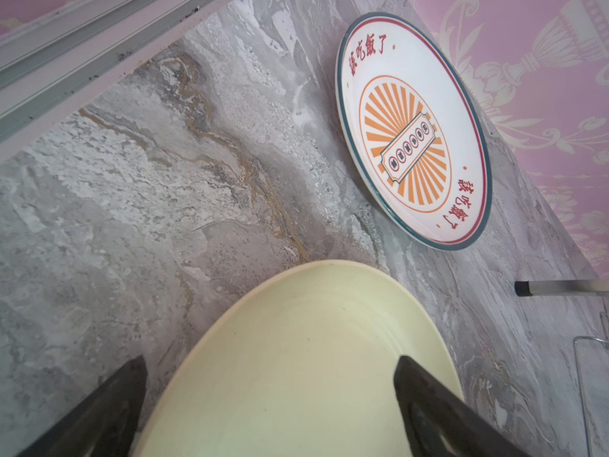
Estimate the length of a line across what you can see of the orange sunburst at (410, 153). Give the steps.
True size ≈ 12.4 cm
Edges: (372, 80), (438, 207)
Size in the image = √((438 - 372)² + (207 - 80)²) = 143 px
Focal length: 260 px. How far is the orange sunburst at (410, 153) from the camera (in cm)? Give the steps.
Distance = focal length × true size / size in the image = 260 × 12.4 / 143 = 22.5 cm
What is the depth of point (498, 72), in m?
0.341
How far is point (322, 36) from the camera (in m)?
0.218
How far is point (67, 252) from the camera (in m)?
0.110
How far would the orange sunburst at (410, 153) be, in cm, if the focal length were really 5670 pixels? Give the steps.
Distance = focal length × true size / size in the image = 5670 × 12.4 / 143 = 491.7 cm
